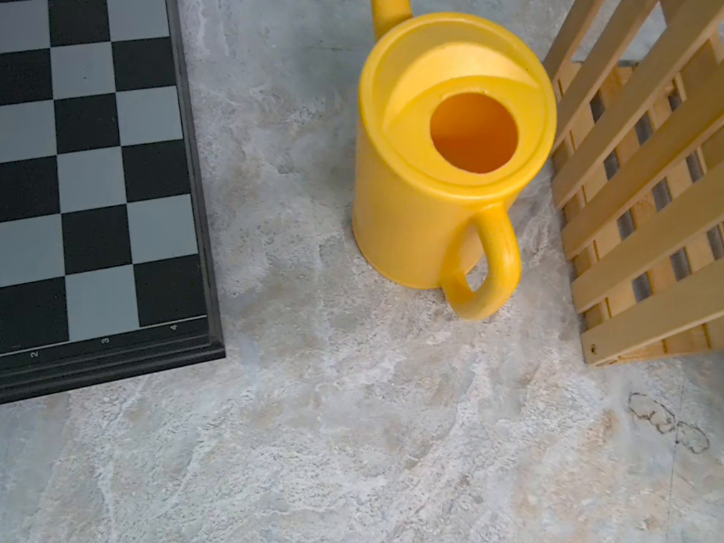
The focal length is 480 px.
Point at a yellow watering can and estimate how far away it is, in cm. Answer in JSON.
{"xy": [458, 104], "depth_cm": 22.9}
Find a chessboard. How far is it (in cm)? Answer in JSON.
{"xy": [48, 223], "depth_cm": 27.2}
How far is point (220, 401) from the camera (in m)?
0.294
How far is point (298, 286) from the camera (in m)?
0.316
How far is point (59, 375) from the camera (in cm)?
25.7
